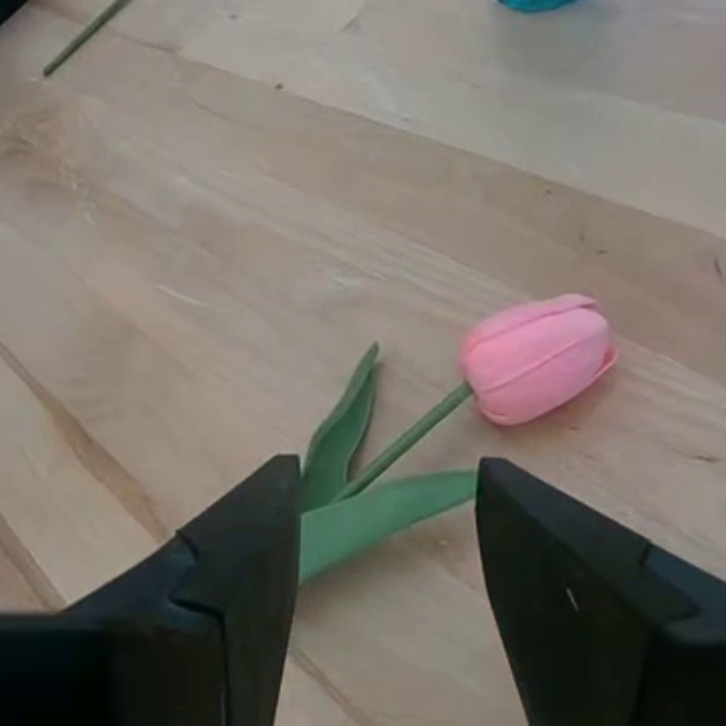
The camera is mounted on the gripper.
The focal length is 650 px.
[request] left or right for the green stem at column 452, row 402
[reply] right
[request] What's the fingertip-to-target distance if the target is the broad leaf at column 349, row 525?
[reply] 8.3 centimetres
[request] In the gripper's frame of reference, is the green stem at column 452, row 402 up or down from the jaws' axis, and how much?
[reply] down: 2.6 centimetres
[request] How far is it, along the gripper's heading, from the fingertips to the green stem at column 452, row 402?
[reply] 8.9 centimetres
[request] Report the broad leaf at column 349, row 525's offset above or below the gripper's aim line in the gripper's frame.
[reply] down: 5.3 centimetres
